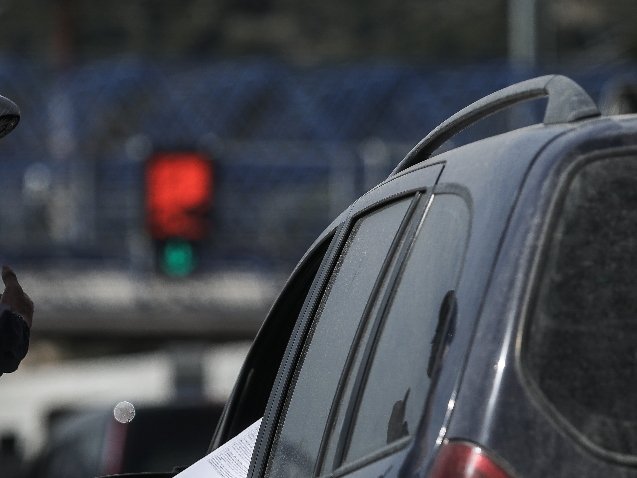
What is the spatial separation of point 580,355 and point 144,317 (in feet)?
242

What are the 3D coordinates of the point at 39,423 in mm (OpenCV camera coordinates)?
(-4931, 3261, 75747)

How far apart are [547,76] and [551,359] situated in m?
1.48

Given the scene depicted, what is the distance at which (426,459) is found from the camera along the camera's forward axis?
19.6ft

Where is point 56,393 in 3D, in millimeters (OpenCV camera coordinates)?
(-4728, 2781, 77505)

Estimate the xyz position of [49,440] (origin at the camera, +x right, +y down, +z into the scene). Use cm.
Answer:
(-230, 173, 3672)

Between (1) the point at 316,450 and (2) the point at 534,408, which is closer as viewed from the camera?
(2) the point at 534,408

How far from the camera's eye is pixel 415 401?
6.27 metres

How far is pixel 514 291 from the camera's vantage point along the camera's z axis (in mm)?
6068

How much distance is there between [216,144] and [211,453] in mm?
67619

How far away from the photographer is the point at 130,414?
31181 mm

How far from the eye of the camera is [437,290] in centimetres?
652

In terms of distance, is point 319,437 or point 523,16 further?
point 523,16

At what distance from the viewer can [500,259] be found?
20.2 ft

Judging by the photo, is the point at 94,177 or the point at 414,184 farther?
the point at 94,177

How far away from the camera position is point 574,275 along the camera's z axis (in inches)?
240

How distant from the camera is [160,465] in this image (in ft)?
99.9

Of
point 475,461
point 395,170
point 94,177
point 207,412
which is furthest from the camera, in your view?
point 94,177

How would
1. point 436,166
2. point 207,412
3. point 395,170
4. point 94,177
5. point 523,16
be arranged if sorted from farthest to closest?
point 94,177, point 523,16, point 207,412, point 395,170, point 436,166

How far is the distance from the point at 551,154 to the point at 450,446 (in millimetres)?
636

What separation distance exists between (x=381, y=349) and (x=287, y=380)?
1421 millimetres

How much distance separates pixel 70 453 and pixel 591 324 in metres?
28.1

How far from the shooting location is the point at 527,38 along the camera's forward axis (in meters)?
58.2
